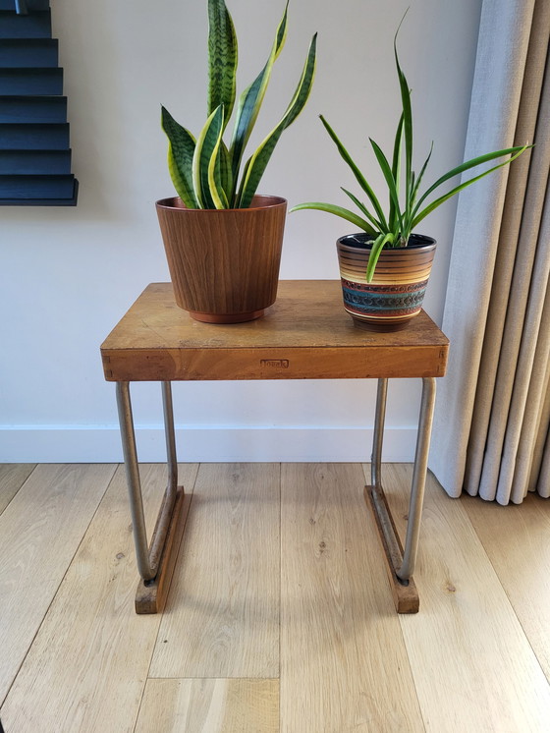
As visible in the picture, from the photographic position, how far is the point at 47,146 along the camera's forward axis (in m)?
1.25

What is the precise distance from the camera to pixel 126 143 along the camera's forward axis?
4.26 ft

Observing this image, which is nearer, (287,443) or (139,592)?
(139,592)

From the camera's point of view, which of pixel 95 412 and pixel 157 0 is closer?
pixel 157 0

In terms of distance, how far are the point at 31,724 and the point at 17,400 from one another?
85 centimetres

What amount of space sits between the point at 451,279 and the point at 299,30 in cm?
64

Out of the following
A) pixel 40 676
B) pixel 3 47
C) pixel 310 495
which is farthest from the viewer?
pixel 310 495

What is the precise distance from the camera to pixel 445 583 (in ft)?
3.91

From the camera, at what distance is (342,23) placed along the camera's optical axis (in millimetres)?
1211

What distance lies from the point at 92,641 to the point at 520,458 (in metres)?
1.03

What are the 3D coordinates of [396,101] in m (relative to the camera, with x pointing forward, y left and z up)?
(1.26, -0.27, 0.59)

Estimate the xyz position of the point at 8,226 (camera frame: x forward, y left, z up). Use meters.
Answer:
(1.38, 0.65, 0.34)

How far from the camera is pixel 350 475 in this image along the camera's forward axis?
5.09 feet

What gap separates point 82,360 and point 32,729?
0.85 meters

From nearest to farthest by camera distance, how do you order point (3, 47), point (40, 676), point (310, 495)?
1. point (40, 676)
2. point (3, 47)
3. point (310, 495)

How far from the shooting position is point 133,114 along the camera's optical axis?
1276 mm

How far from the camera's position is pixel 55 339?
149cm

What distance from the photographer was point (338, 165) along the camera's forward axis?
4.31 feet

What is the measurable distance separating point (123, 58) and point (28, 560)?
1122 mm

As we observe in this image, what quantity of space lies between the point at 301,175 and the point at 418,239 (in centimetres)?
42

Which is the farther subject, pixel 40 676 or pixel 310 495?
pixel 310 495

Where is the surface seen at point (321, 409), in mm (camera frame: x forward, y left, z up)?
(1546, -127, -116)

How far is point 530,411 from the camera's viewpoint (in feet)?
4.35
